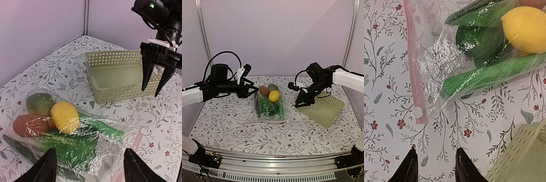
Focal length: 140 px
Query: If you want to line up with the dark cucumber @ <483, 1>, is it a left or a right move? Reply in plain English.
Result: Horizontally, the dark cucumber @ <483, 1> is offset from the gripper to the right.
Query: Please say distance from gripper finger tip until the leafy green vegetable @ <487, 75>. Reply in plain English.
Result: Distance from the fingertips to the leafy green vegetable @ <487, 75>: 13.3 cm.
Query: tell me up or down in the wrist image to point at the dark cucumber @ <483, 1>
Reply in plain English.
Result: In the camera picture, the jaws need to travel toward the dark cucumber @ <483, 1> by going up.
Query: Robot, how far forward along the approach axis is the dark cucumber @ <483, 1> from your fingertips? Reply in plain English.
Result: Projected onto the approach axis, the distance from the fingertips to the dark cucumber @ <483, 1> comes to 19.1 cm.
